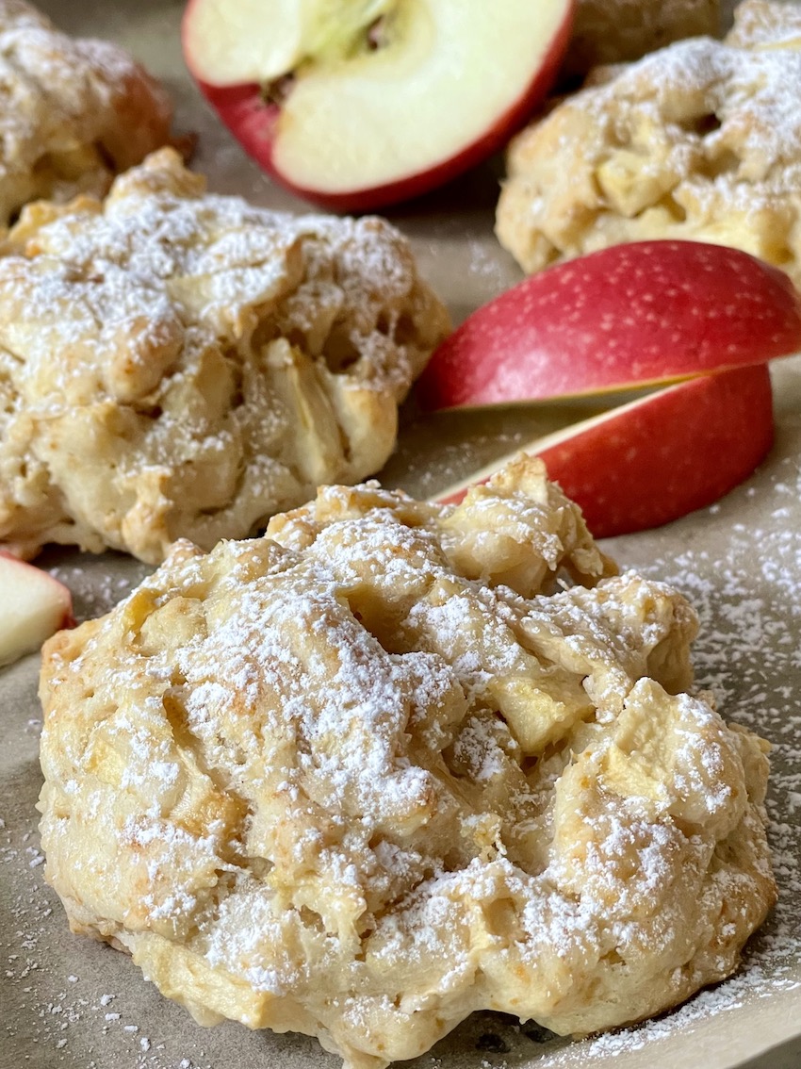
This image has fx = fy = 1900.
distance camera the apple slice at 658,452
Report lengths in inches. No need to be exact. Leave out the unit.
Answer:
13
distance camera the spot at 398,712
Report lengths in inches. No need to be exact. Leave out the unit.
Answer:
10
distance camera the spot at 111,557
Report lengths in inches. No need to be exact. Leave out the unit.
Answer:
13
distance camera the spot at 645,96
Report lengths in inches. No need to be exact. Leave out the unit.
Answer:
14
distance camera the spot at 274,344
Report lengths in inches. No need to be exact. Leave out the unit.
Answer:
13
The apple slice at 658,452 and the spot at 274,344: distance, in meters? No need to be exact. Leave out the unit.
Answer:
0.07
